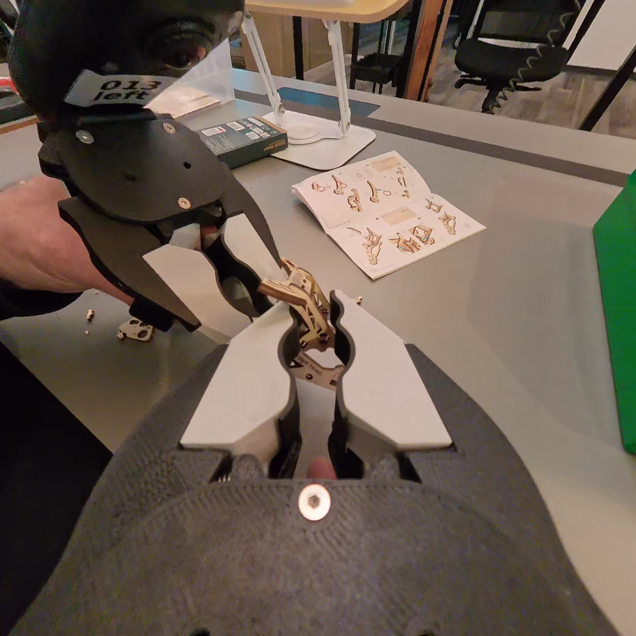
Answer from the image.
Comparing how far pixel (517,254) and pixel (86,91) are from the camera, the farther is pixel (517,254).
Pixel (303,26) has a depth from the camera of 2842mm.
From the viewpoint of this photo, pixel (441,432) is 66mm away.
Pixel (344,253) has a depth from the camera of 287mm.
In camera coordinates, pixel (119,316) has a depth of 241mm.
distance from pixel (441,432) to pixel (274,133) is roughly 468mm
